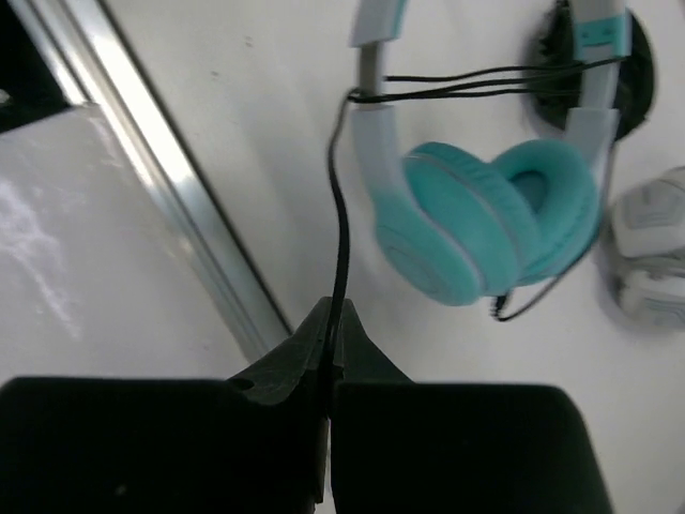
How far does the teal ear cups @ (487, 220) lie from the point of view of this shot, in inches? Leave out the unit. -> 7.3
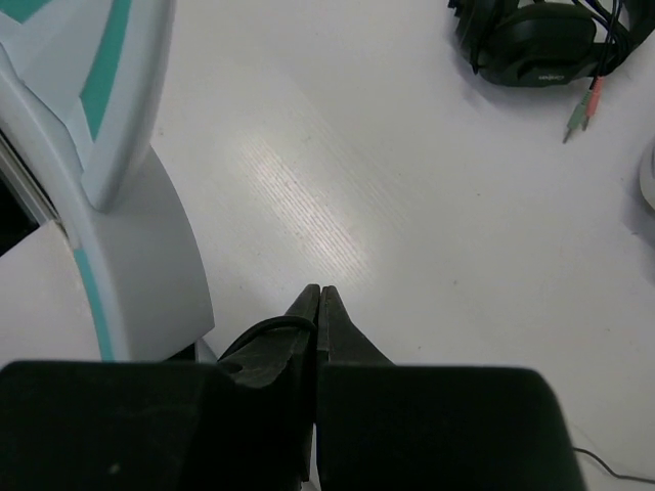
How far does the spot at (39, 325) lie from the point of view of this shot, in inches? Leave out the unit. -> 13.6
